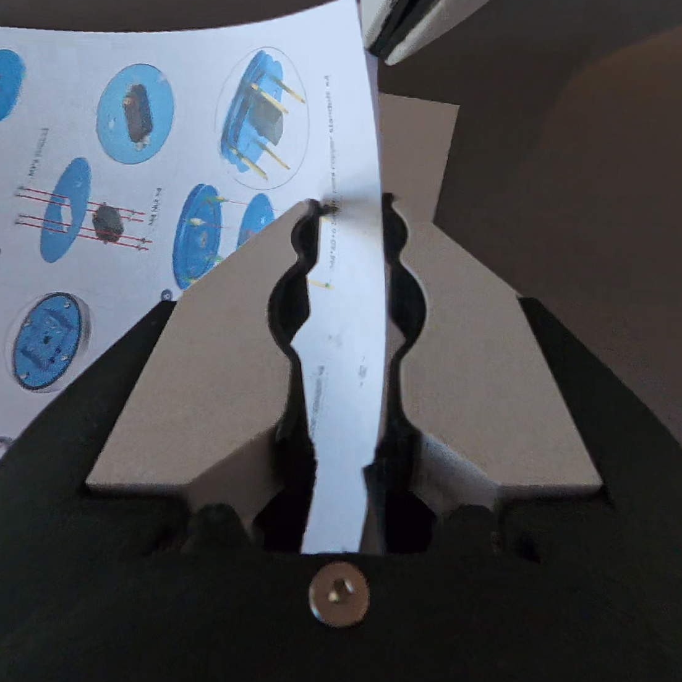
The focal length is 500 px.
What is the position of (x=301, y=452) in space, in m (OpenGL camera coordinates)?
(-0.013, -0.036, -0.181)

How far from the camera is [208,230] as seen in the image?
192mm

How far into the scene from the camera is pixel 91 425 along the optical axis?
0.076 meters

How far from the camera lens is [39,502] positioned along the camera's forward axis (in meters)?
0.068

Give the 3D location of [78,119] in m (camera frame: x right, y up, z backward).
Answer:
(-0.113, 0.096, -0.204)

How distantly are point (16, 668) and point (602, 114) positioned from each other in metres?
0.210

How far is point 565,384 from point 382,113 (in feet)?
0.479

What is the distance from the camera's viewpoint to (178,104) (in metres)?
0.198

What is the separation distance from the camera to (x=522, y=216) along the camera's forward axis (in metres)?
0.176

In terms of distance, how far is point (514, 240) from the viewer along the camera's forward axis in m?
0.176

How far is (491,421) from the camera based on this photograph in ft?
0.245

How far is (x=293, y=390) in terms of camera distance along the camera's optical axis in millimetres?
80

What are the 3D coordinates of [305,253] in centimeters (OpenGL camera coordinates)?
(-0.9, 2.2, -11.9)

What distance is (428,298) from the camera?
0.309 ft
